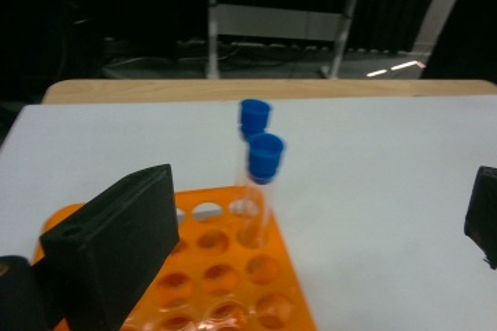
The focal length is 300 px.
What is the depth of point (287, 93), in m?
0.457
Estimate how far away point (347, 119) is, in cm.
39.1
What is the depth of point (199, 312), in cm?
14.0
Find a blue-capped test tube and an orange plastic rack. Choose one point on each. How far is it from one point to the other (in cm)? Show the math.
Blue-capped test tube: pixel (267, 145), depth ~ 13.2 cm
Orange plastic rack: pixel (224, 287), depth ~ 15.1 cm
Offset across the image ~ 7.4 cm
Depth offset = 15.1 - 13.2 = 1.9 cm
Distance = sqrt(offset across the image**2 + depth offset**2) = sqrt(7.4**2 + 1.9**2) = 7.6 cm
